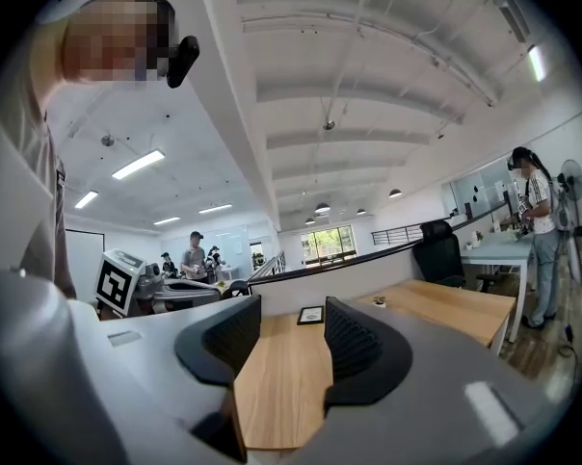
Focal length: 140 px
From this vantage point, how far off is the point at (x=361, y=208)? Reply in plain English.
=> Around 613cm.
From this vantage point, how far off is the point at (x=333, y=167)? Reply in plain English.
=> Around 486cm.
From this vantage point, how far off is the point at (x=185, y=213)? Reply in plain English.
=> Around 534cm.
